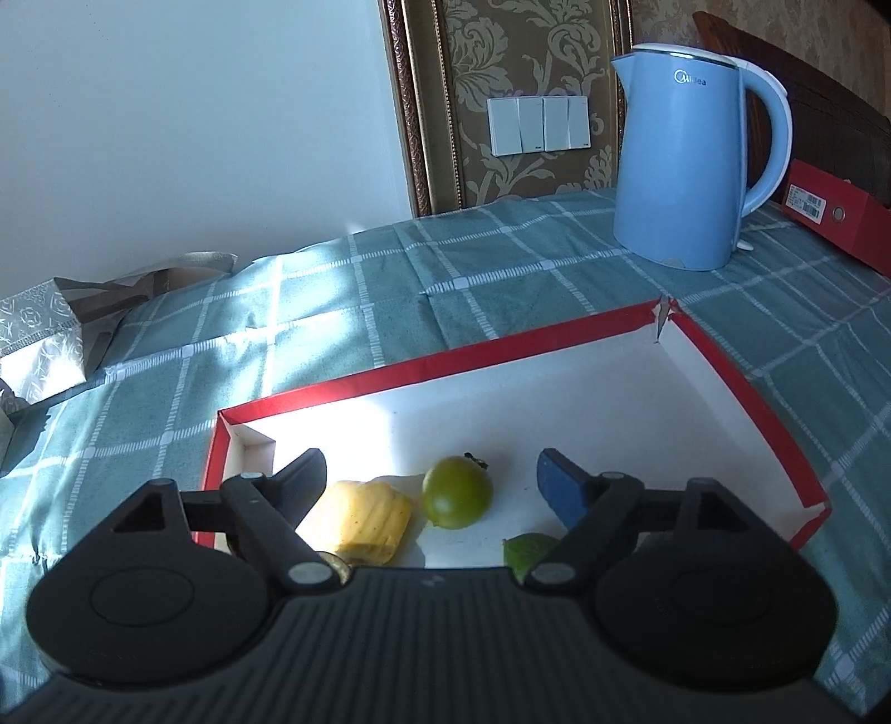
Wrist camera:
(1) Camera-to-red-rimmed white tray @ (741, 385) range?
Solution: 7.9 in
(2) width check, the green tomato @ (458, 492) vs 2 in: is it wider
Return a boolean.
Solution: false
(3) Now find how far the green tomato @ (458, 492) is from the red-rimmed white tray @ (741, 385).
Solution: 7.2 in
